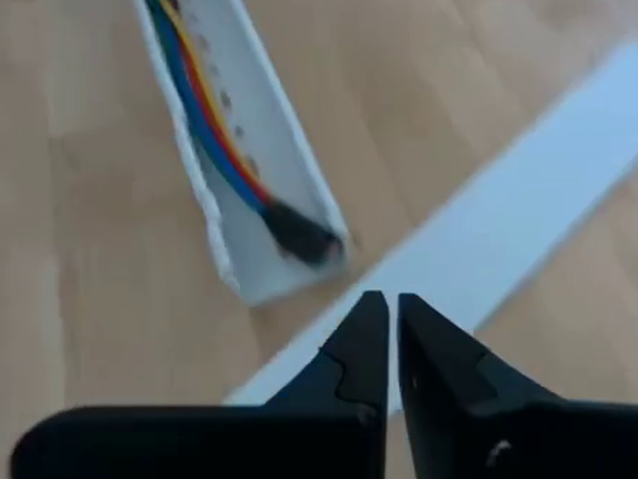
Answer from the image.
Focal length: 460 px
Along the camera's viewing axis, pixel x=469, y=67 is 28.0 cm out.
The actual distance between pixel x=469, y=67 and pixel x=404, y=118 is close to 5.8 cm.
From where the picture was taken, pixel x=554, y=31 is about 28.9 cm away.
